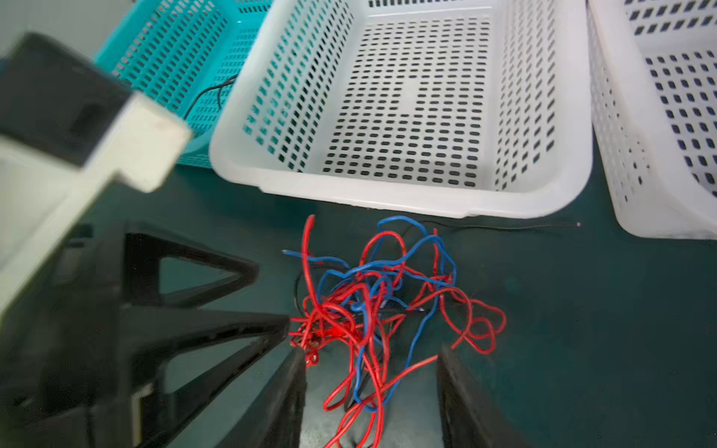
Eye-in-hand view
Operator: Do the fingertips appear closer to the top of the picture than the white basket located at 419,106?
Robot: No.
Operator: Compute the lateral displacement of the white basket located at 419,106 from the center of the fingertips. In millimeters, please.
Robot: 60 mm to the right, approximately.
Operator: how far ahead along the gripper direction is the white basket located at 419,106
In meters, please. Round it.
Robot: The white basket located at 419,106 is 0.25 m ahead.
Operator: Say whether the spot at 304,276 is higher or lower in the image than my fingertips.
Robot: In the image, the spot at 304,276 appears higher than the fingertips.
